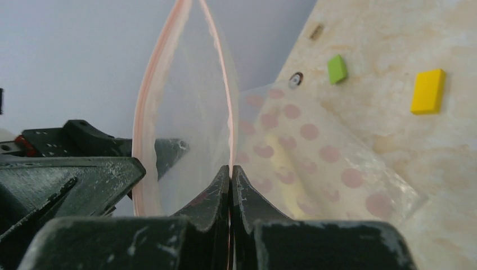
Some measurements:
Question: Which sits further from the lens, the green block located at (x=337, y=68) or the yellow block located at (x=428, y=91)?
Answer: the green block

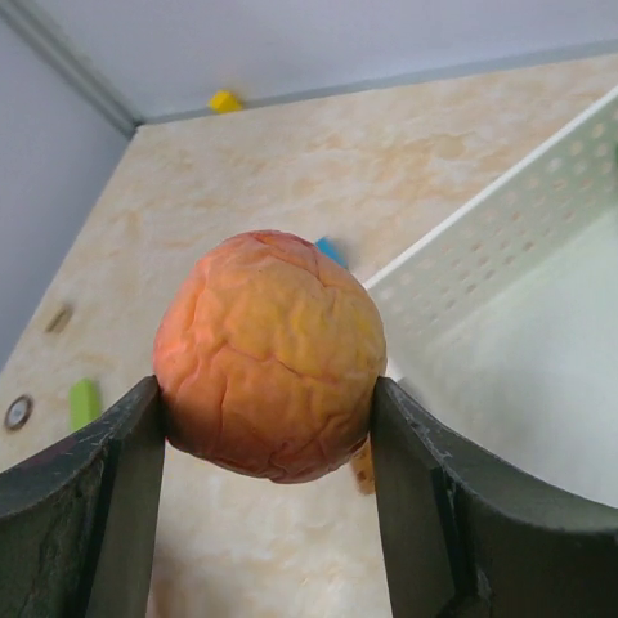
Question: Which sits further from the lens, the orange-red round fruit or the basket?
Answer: the basket

